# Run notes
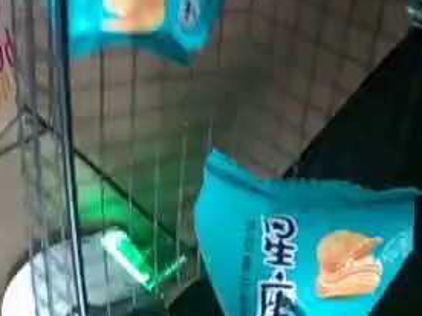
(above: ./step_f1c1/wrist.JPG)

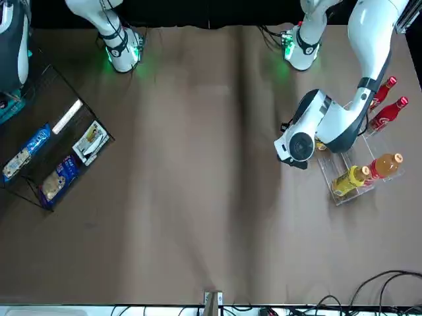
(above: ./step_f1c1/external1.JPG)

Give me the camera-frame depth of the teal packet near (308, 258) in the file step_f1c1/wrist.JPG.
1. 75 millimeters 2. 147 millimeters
2
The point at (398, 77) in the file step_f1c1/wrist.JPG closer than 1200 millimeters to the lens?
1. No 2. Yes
2
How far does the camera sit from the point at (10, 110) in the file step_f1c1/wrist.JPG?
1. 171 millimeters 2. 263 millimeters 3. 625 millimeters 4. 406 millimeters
4
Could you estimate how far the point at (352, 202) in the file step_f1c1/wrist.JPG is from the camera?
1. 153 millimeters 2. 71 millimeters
1
